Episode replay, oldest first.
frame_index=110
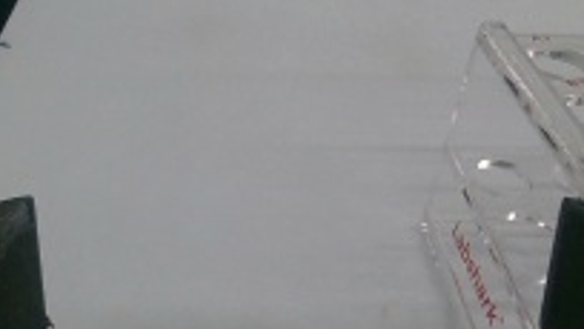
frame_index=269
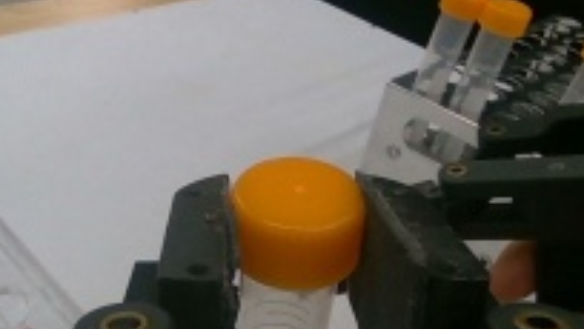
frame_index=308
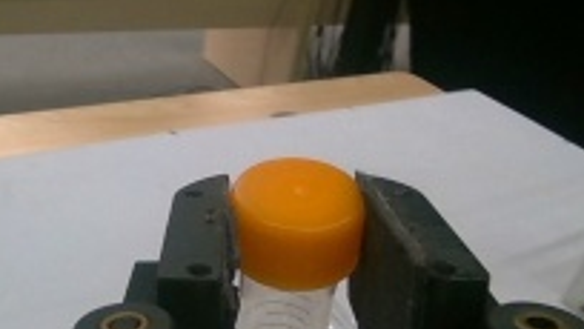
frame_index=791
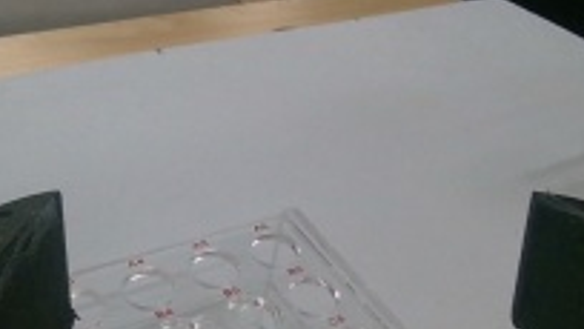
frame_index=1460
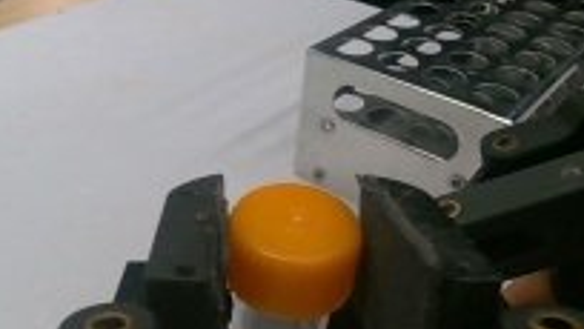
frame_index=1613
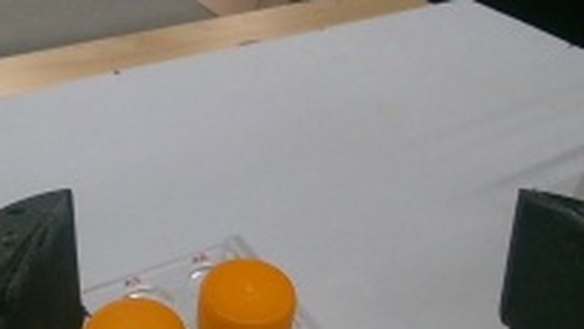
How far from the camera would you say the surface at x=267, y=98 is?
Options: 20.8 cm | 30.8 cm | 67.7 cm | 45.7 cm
45.7 cm

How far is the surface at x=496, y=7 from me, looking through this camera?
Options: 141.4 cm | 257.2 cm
141.4 cm

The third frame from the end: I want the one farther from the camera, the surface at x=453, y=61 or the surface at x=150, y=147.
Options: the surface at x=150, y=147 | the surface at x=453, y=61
the surface at x=453, y=61

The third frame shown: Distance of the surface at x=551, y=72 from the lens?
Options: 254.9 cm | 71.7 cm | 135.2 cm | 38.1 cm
135.2 cm

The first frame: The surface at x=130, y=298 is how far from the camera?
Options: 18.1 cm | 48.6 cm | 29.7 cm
18.1 cm

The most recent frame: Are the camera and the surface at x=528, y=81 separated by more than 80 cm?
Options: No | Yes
No

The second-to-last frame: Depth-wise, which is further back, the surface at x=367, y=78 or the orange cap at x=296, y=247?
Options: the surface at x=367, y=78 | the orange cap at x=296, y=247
the surface at x=367, y=78

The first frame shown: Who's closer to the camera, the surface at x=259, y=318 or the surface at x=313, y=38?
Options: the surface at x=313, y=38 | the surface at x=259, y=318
the surface at x=259, y=318

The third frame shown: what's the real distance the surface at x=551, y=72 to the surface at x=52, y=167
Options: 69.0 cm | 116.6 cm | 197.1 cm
116.6 cm

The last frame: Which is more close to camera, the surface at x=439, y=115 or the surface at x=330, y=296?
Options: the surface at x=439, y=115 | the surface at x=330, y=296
the surface at x=330, y=296

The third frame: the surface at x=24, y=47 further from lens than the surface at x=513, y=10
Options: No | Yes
Yes

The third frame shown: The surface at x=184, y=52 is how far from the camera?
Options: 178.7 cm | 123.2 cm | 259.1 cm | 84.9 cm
259.1 cm

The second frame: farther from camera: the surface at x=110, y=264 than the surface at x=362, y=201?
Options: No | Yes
Yes

